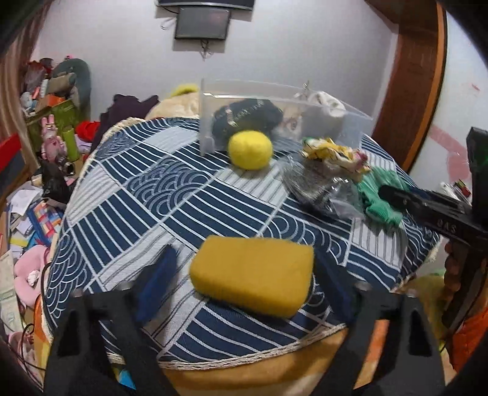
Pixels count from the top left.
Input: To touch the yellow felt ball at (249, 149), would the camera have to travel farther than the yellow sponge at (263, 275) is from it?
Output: yes
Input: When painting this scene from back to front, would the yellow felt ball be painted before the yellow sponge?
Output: yes
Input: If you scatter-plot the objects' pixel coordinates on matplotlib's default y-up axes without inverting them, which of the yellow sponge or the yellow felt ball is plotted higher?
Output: the yellow sponge
